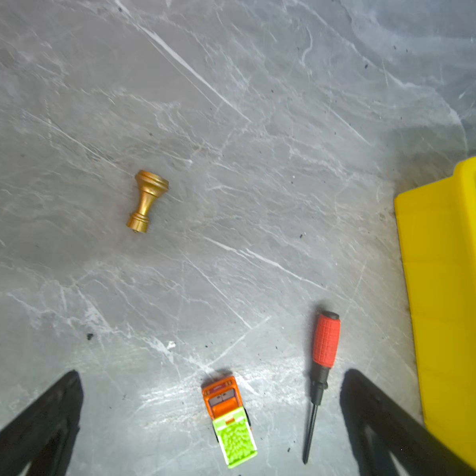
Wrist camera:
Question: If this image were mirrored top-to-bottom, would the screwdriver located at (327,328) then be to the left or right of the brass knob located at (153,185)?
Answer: right

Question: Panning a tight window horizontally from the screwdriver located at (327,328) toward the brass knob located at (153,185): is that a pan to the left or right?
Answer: left

